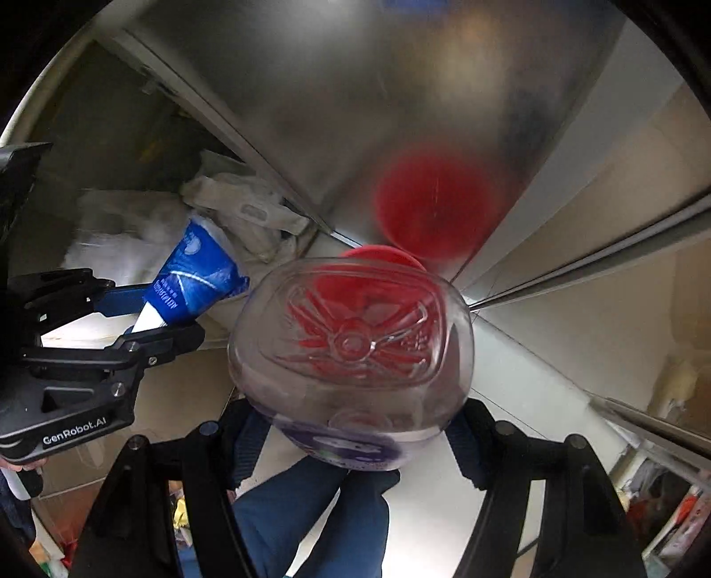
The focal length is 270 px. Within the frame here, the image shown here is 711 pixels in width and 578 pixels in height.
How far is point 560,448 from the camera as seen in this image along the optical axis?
0.205 feet

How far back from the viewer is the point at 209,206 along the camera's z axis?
389mm

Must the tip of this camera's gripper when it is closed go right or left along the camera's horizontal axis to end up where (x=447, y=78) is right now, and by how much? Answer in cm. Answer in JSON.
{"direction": "right", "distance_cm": 3.2}

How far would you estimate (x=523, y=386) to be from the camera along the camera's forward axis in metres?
0.608

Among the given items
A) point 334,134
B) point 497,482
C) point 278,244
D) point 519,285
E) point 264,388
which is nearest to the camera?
point 497,482

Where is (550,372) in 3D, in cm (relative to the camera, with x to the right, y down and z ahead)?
(53.9, 19.6, 59.1)

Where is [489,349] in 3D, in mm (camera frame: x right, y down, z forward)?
(345, 122, 635)

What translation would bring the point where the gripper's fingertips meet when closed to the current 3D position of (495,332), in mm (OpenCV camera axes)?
(359, 41, 504)

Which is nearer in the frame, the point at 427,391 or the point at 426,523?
the point at 427,391

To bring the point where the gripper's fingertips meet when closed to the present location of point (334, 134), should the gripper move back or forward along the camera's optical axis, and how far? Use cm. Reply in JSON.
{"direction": "forward", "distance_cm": 3.8}

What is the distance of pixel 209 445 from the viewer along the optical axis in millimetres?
67

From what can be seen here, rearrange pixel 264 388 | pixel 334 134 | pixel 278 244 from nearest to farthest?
pixel 264 388 → pixel 334 134 → pixel 278 244

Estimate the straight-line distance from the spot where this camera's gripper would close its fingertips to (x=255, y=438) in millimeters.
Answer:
60

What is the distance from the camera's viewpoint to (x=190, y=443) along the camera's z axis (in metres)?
0.065

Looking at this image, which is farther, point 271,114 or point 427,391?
point 271,114

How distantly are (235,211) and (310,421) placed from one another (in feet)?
1.531

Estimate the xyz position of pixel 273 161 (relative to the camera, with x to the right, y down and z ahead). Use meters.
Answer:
(-0.106, -0.180, 0.297)

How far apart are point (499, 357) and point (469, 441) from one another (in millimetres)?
653

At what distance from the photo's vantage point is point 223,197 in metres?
0.401

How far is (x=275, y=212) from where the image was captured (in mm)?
486

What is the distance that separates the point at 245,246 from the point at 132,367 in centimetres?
45.6

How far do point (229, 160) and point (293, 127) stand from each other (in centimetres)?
28.0

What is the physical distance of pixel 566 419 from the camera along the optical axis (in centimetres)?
56.7

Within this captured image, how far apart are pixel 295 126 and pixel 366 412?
0.686 feet

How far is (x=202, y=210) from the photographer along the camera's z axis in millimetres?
392

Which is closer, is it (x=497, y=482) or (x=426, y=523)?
(x=497, y=482)

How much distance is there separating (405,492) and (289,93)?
0.825 metres
